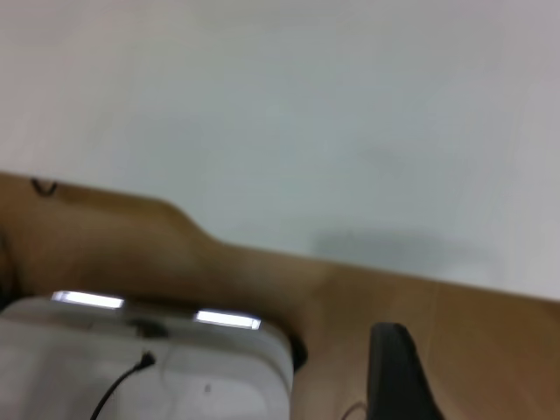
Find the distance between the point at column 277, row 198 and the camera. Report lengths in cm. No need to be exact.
42 cm
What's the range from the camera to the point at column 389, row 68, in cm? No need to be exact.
42 cm
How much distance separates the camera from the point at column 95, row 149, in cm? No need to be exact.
42 cm
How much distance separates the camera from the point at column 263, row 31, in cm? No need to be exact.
42 cm
